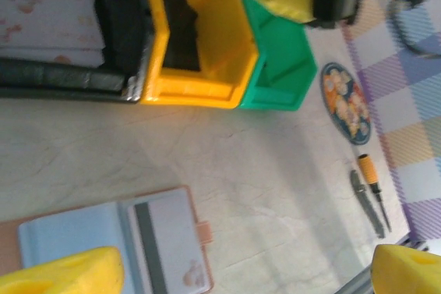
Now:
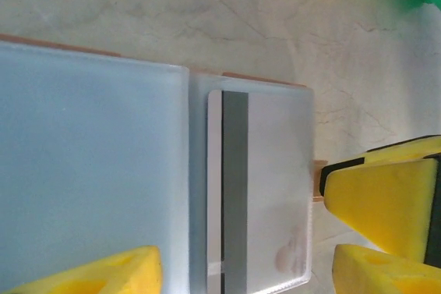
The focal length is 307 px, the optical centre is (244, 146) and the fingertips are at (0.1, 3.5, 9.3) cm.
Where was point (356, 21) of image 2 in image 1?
[217, 136]
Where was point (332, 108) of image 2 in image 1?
[211, 189]
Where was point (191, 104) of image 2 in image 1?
[120, 216]
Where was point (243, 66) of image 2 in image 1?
[146, 188]
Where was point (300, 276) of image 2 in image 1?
[202, 287]
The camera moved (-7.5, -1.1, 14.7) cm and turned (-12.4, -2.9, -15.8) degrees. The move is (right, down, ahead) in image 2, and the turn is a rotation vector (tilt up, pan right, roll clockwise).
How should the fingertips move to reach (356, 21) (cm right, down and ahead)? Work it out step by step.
Same point in image 1: (217, 136)
Lens distortion: small
With the camera's turn undone = (217, 136) rotated by (12.4, 2.9, 15.8) degrees = (245, 64)
Shift in x = 245 - 356 = -111 px
Pixels from centre = 245 - 244 = 1 px
Depth = (focal length · move right - pixels from centre · move ahead) / shift = (307 · (-7.5) - 1 · 14.7) / (-111) = (-2302.5 - 14.7) / (-111) = -2317.2 / (-111) = 20.9 cm
Right of the camera = (x - centre x) · depth / focal length = (356 - 244) · 20.9 / 307 = 7.6 cm
Down from the camera = (y - centre y) · depth / focal length = (21 - 146) · 20.9 / 307 = -8.5 cm
Offset = (right, down, depth) - fingertips = (7.6, -8.5, 20.9) - (0.1, 3.5, 9.3) = (7.5, -12.0, 11.6) cm
Is that point where the fingertips would close? no
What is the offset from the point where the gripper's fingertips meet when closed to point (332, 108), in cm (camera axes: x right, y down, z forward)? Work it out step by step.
Same point in image 1: (211, 189)
Lens distortion: small
With the camera's turn undone = (211, 189) rotated by (12.4, 2.9, 15.8) degrees = (225, 115)
Shift in x = 225 - 332 = -107 px
Pixels from centre = 225 - 244 = -19 px
Depth = (focal length · move right - pixels from centre · move ahead) / shift = (307 · (-7.5) - (-19) · 14.7) / (-107) = (-2302.5 - (-279.3)) / (-107) = -2023.2 / (-107) = 18.9 cm
Right of the camera = (x - centre x) · depth / focal length = (332 - 244) · 18.9 / 307 = 5.4 cm
Down from the camera = (y - centre y) · depth / focal length = (108 - 146) · 18.9 / 307 = -2.3 cm
Offset = (right, down, depth) - fingertips = (5.4, -2.3, 18.9) - (0.1, 3.5, 9.3) = (5.3, -5.8, 9.6) cm
Is that point where the fingertips would close? no
